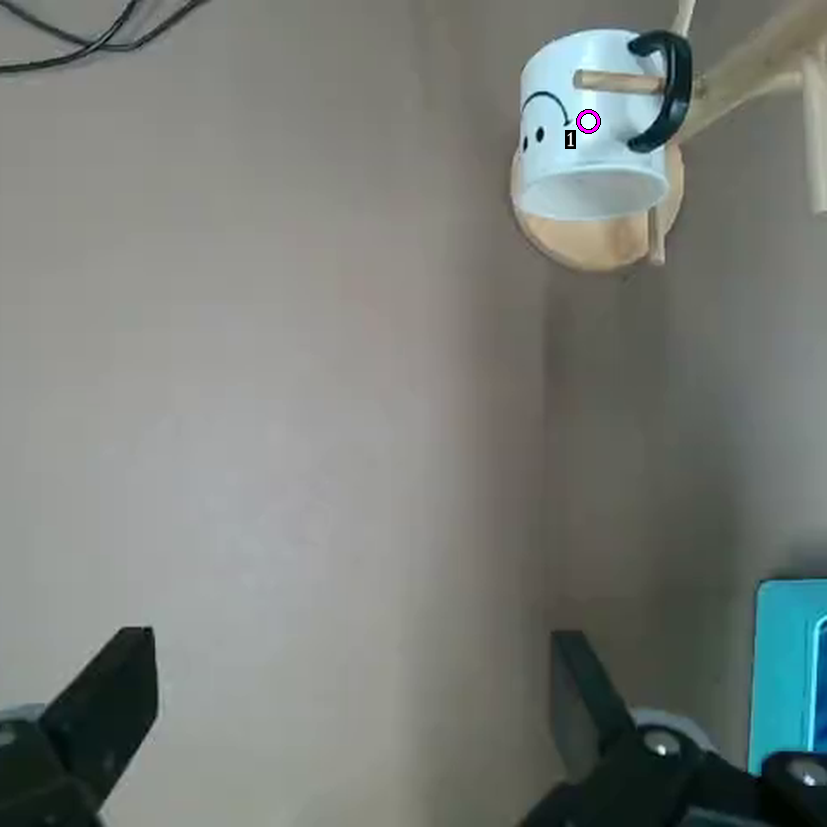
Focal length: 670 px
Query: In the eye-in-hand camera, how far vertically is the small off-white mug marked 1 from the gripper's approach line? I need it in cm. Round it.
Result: up by 19 cm
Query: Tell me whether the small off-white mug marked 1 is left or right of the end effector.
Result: right
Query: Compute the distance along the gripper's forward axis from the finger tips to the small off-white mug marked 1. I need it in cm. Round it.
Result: around 25 cm
